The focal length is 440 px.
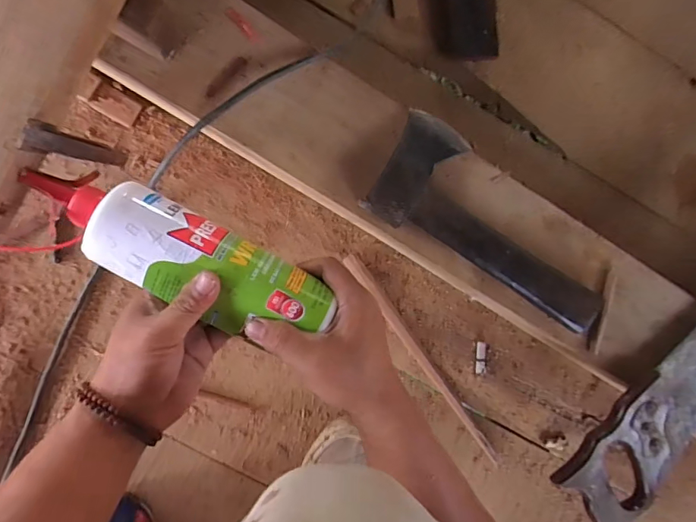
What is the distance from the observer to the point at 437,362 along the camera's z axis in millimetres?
538

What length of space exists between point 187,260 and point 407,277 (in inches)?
11.50

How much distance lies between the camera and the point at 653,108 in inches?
22.89

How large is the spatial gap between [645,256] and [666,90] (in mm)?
226

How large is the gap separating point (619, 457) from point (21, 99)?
2.379ft

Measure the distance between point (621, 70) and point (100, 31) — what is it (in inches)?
23.83

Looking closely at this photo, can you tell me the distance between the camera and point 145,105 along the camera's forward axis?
500mm

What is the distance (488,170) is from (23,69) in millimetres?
407

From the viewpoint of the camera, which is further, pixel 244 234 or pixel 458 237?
pixel 244 234

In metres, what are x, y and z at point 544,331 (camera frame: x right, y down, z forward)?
(0.210, 0.075, 0.470)

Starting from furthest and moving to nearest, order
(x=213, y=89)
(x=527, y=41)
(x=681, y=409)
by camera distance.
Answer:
(x=527, y=41), (x=681, y=409), (x=213, y=89)

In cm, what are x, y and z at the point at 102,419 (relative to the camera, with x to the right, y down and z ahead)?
(-16.0, 10.3, 28.9)

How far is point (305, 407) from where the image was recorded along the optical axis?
0.521 meters

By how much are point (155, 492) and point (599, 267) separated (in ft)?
1.798

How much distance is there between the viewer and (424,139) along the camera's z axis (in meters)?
0.435

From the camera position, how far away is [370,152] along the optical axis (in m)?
0.444

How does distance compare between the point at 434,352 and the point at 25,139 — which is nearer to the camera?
the point at 25,139

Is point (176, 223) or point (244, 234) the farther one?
point (244, 234)

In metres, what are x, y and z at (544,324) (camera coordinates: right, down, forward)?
(0.207, 0.067, 0.465)

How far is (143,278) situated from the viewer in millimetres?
316

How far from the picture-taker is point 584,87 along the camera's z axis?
601 mm

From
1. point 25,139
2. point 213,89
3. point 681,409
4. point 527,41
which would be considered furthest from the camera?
point 527,41

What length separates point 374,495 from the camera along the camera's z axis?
198 millimetres
